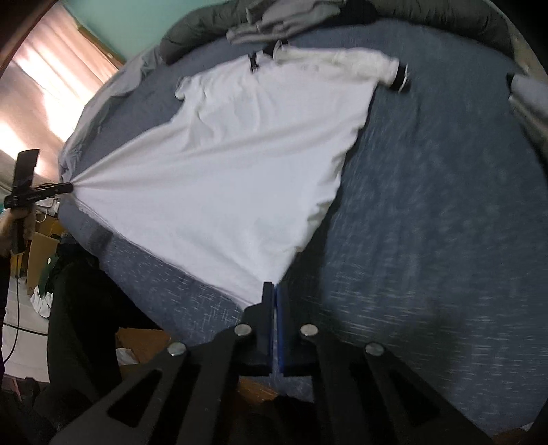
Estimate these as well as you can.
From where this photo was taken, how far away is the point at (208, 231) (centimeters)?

The camera is 24.7 cm from the point at (208, 231).

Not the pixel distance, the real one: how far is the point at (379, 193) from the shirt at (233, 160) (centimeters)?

I get 20.3 cm.

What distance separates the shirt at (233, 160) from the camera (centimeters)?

Roughly 28.8 cm.

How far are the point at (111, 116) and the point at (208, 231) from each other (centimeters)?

123.7 cm

